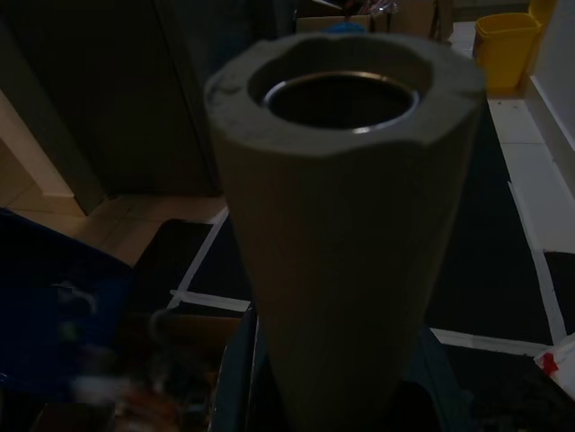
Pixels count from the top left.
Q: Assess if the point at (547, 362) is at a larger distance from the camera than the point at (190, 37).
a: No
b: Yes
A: a
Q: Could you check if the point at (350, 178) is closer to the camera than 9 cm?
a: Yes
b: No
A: a
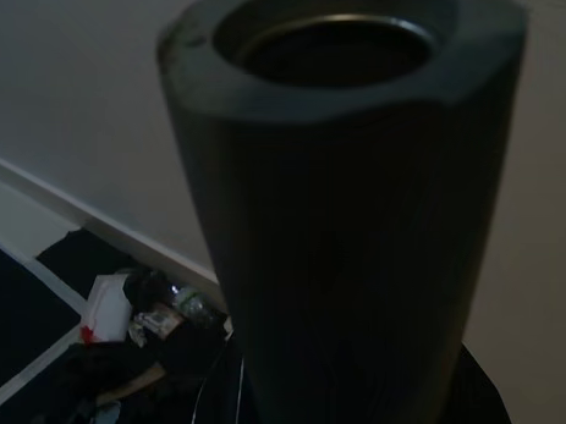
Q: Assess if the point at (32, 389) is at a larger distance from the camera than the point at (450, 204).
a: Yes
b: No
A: a
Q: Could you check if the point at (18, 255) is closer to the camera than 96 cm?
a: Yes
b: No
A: b
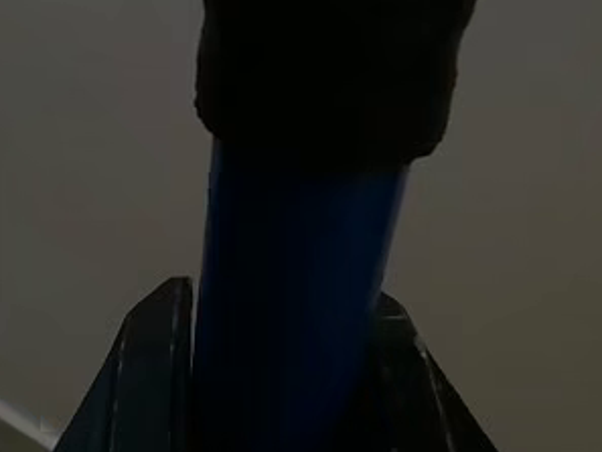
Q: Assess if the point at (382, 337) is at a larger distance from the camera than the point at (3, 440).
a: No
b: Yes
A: a
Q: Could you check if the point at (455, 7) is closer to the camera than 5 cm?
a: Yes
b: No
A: b
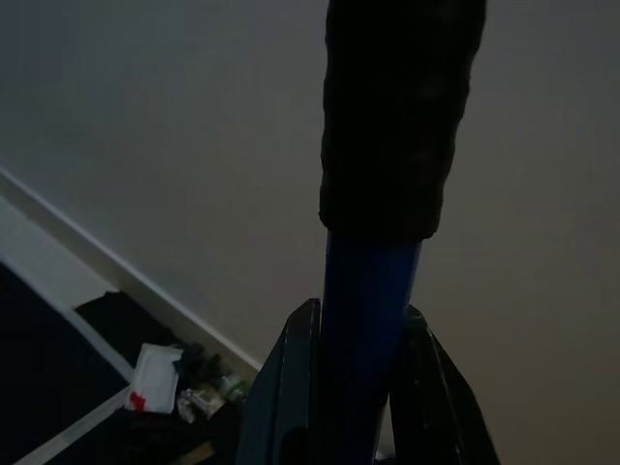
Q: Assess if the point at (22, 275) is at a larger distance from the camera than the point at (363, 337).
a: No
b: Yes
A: b
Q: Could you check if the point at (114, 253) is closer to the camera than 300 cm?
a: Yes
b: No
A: a
